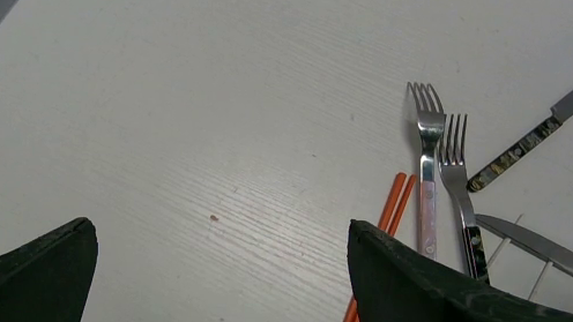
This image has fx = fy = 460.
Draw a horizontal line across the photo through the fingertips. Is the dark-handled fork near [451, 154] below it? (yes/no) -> No.
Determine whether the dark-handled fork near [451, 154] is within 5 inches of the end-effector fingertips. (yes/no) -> No.
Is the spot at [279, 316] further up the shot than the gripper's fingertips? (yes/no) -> No.
